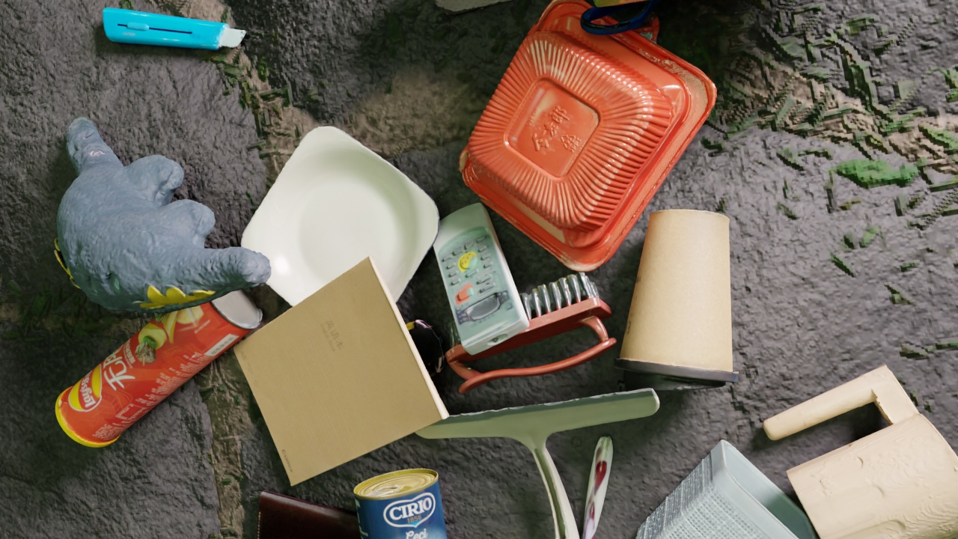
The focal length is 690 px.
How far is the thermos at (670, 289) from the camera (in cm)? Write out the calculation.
Edge pixels: (676, 209), (676, 390)
Physical size across the line of sight ~ 14.1 cm
Size in pixels = 390 - 209 = 181 px
Depth = focal length * physical size / size in pixels = 690 * 14.1 / 181 = 53.8 cm
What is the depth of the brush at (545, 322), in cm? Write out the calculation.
Edge pixels: (448, 365), (609, 307)
Physical size across the line of sight ~ 14.4 cm
Size in pixels = sqrt((609 - 448)**2 + (365 - 307)**2) = 171 px
Depth = focal length * physical size / size in pixels = 690 * 14.4 / 171 = 58.1 cm
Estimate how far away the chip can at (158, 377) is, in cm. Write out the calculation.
Edge pixels: (64, 433), (242, 292)
Physical size across the line of sight ~ 22.2 cm
Size in pixels = sqrt((242 - 64)**2 + (433 - 292)**2) = 227 px
Depth = focal length * physical size / size in pixels = 690 * 22.2 / 227 = 67.5 cm
